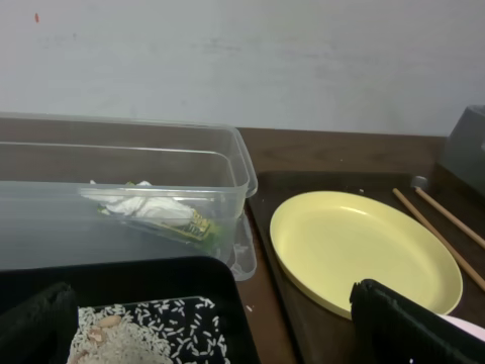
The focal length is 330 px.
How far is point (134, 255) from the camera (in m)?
0.285
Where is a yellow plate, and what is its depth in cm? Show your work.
Location: (346, 239)
Endpoints: (278, 257), (447, 250)
Span in the image = √((447 − 278)² + (257 − 250)²) = 169 px
Physical span ≈ 17.4 cm
Depth = focal length × physical span / span in the image = 330 × 17.4 / 169 = 34.0 cm
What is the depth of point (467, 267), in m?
0.340
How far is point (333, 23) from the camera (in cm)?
53.3
